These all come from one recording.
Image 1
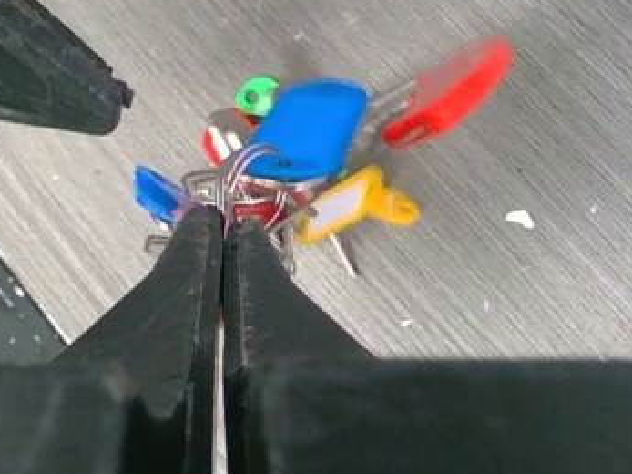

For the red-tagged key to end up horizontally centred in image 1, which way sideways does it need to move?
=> left
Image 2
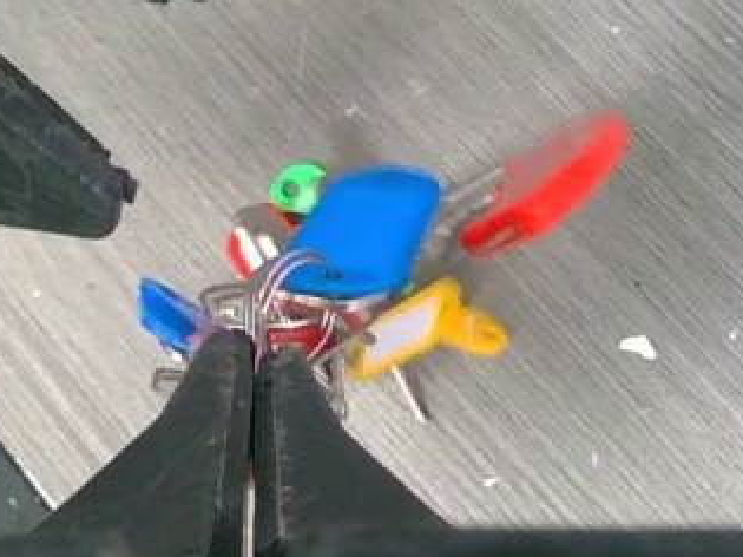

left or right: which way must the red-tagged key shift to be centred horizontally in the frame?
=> left
